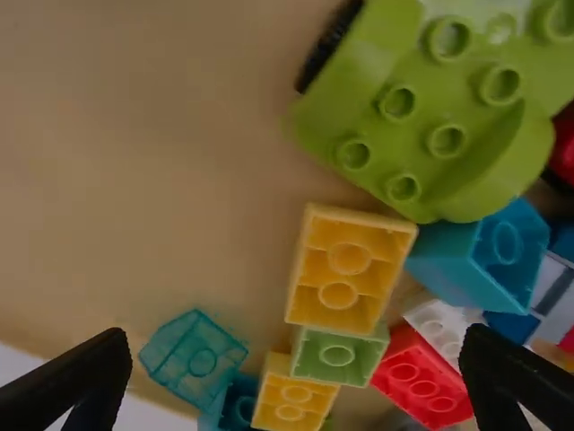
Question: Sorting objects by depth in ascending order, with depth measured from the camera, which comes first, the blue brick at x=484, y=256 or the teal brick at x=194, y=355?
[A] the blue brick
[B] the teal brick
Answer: [A] the blue brick

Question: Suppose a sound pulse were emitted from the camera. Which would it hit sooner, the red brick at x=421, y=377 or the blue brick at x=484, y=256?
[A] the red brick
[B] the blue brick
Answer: [B] the blue brick

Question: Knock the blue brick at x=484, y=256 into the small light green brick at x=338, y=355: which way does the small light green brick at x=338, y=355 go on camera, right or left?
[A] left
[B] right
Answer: [A] left

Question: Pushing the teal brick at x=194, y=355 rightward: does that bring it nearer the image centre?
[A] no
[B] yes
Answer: [B] yes

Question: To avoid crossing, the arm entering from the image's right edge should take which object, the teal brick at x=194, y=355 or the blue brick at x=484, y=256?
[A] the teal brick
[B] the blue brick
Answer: [B] the blue brick

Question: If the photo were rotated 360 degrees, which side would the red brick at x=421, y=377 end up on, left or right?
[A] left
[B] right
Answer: [B] right

